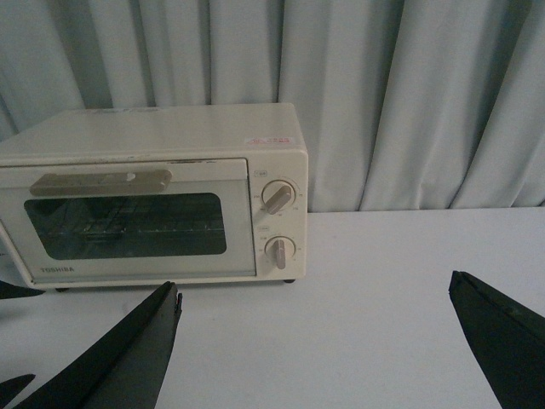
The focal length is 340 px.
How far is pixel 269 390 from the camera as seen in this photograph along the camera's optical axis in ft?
1.124

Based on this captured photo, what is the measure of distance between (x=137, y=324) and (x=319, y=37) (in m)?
0.474

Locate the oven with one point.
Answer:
(154, 205)

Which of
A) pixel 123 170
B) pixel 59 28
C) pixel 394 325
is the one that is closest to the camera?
pixel 123 170

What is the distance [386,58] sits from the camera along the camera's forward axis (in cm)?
49.0

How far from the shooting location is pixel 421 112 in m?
0.513

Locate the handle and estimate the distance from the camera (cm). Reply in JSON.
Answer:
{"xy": [100, 181], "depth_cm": 33.9}

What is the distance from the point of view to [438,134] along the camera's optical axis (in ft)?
1.750

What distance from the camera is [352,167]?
582mm

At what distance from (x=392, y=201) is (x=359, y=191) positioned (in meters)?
0.065

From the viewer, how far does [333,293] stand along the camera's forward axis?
17.93 inches

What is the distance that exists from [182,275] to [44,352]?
17.4 cm

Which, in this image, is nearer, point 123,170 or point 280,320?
point 123,170

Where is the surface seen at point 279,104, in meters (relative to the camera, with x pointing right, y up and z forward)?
(0.010, 0.157, 0.510)

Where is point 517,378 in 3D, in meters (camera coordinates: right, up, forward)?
(0.056, -0.039, 0.077)

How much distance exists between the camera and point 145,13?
446 mm

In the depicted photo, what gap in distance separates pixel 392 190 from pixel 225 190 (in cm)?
35.2

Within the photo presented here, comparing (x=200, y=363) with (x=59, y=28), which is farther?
(x=59, y=28)

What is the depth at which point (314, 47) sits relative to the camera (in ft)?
1.537
